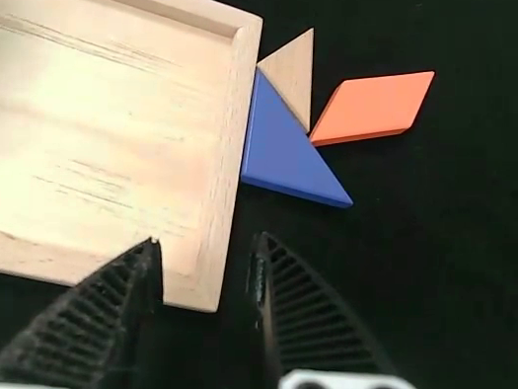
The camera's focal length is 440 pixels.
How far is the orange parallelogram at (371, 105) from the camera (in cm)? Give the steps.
Actual size ≈ 2.6 cm
Endpoints: (368, 78), (376, 137)
Size in the image = √((376 − 368)² + (137 − 78)²) = 60 px
Depth = focal length × actual size ÷ size in the image = 440 × 2.6 ÷ 60 = 19.1 cm
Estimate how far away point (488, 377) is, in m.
0.176
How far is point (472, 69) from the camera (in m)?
0.217
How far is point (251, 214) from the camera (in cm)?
17.1
